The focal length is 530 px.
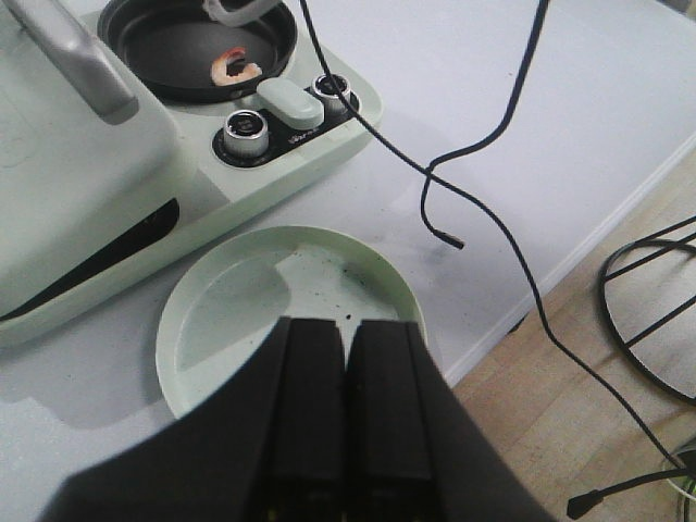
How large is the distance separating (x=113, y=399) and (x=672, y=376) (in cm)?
135.0

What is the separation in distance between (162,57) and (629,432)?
4.039 feet

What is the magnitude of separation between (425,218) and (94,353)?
281 millimetres

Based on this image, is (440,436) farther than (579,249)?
No

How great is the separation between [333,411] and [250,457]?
17 mm

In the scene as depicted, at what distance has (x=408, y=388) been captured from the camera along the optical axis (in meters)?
0.088

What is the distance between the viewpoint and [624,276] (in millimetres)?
1447

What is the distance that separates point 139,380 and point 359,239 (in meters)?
0.198

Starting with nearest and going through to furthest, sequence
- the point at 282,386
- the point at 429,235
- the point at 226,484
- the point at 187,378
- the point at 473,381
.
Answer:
the point at 226,484
the point at 282,386
the point at 187,378
the point at 429,235
the point at 473,381

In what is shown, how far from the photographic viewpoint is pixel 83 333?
1.237ft

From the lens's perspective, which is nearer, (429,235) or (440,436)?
(440,436)

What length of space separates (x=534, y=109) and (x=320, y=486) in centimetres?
57.0

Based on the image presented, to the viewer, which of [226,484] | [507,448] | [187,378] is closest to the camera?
[226,484]

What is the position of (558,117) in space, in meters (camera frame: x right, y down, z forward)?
(0.223, -0.126, 0.571)

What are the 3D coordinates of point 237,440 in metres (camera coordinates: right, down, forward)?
(-0.015, 0.027, 0.071)

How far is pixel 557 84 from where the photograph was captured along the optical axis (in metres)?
0.604

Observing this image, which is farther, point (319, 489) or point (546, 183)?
point (546, 183)

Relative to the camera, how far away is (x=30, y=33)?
0.323 m

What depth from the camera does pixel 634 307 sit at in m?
1.398

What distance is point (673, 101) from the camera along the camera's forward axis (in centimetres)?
60.9

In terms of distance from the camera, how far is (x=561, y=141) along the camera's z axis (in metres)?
0.550

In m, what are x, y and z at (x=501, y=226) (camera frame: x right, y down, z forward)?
(0.136, -0.009, 0.475)

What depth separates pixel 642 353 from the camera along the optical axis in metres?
1.324
